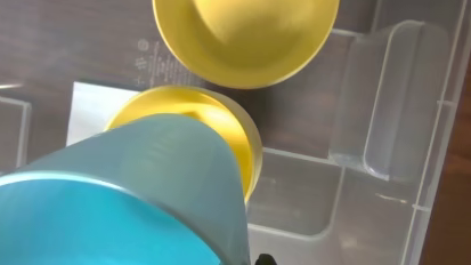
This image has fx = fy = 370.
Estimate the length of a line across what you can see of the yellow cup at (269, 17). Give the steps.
Physical span ≈ 11.5 cm
Opposite edges: (155, 17), (335, 17)
Apparent span = 335 − 155 = 180 px
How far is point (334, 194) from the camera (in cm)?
31.1
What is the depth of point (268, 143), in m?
0.310
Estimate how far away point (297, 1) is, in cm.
26.0
